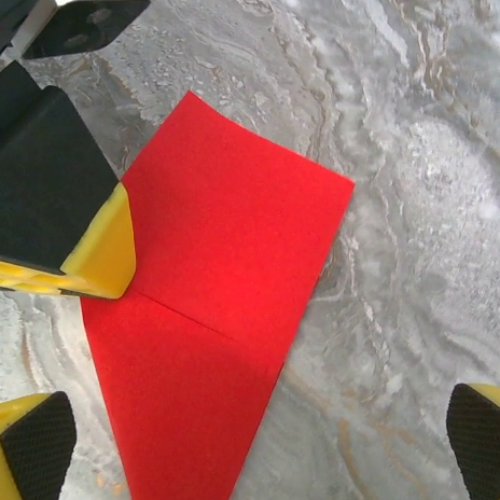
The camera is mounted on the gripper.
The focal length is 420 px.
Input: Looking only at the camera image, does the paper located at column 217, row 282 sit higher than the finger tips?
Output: yes
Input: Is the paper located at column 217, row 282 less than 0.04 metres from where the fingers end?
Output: no
